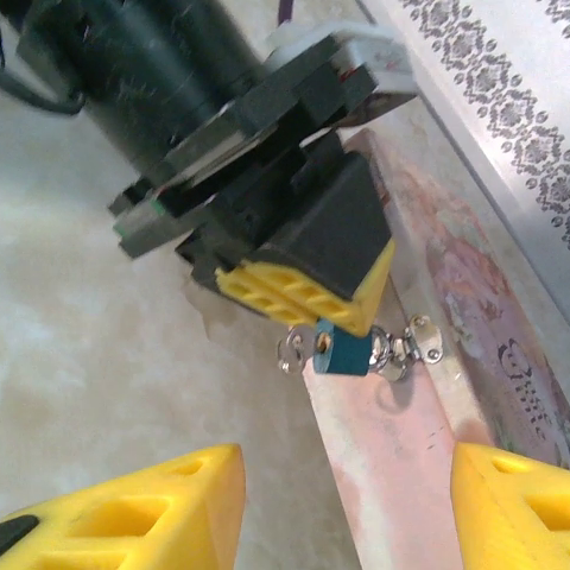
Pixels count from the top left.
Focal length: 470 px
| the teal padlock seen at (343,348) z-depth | 19 cm |
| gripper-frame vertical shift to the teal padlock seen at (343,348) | 3 cm down |
